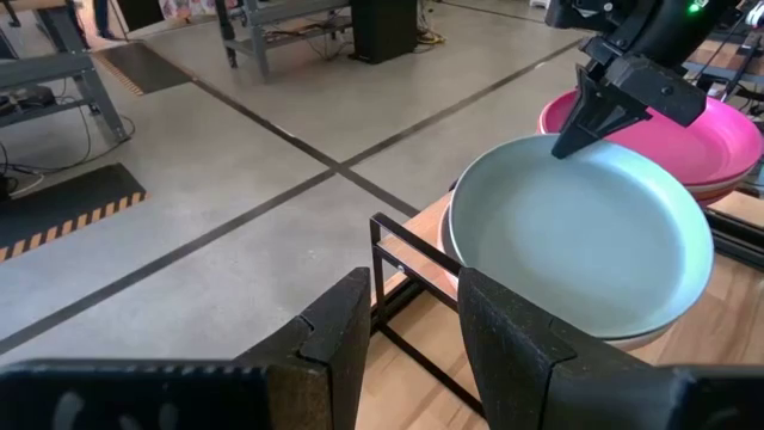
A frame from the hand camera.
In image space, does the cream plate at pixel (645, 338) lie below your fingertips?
Yes.
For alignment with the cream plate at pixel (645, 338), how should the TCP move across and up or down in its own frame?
The sideways and vertical offset from the gripper's axis to the cream plate at pixel (645, 338) is 15.6 cm right and 10.0 cm down.
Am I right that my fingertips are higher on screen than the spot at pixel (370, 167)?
No.
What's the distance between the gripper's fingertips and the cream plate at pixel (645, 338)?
The straight-line distance between the gripper tips and the cream plate at pixel (645, 338) is 21.4 cm.
